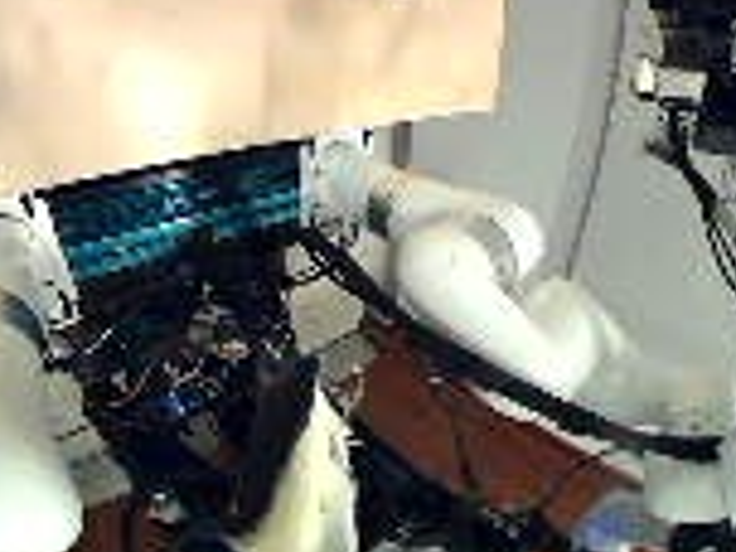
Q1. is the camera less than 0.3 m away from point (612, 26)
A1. no

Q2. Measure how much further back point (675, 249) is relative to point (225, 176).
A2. approximately 0.451 m

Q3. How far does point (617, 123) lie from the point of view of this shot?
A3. approximately 0.859 m

